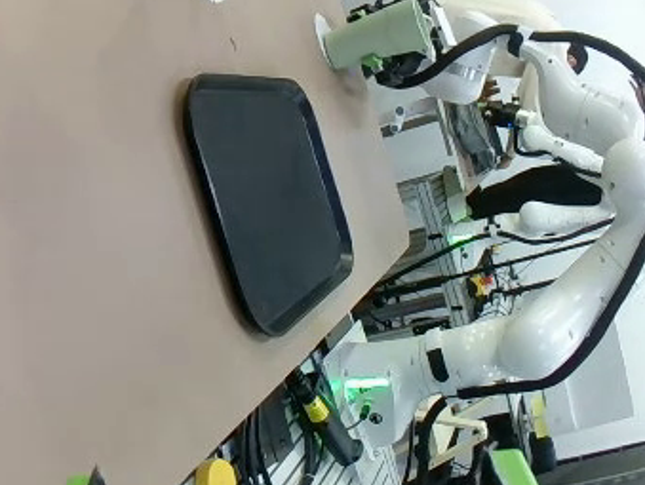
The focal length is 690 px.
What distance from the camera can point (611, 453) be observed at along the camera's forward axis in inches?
149.00

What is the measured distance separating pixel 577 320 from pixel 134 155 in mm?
753

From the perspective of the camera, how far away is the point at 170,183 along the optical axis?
0.579m

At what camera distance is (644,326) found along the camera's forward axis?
139.71 inches

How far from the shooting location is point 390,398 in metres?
1.088

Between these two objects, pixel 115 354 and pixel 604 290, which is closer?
pixel 115 354

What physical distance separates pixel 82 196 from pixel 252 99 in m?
0.373

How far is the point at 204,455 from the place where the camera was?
52.1cm

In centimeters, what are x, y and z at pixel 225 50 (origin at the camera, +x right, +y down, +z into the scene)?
(-11.0, -22.1, 76.7)

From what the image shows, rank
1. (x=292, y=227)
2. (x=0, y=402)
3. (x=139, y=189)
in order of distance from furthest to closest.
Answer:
(x=292, y=227)
(x=139, y=189)
(x=0, y=402)

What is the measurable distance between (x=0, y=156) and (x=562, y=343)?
2.844 ft

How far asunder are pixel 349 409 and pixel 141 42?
0.675 m

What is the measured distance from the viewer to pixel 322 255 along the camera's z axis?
893mm

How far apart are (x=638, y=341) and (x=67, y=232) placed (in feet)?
12.165

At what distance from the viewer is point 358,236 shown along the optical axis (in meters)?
1.050

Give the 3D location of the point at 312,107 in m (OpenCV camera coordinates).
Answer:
(-0.013, -0.200, 1.009)

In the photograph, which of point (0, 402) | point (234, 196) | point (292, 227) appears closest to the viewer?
point (0, 402)

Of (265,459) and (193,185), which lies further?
(265,459)

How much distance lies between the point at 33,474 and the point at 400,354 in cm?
81.5

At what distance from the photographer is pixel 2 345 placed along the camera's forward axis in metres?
0.355

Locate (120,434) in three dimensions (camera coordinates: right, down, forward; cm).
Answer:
(-13.3, 12.8, 43.3)

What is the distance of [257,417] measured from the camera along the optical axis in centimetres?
84.8

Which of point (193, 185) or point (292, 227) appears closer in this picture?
point (193, 185)
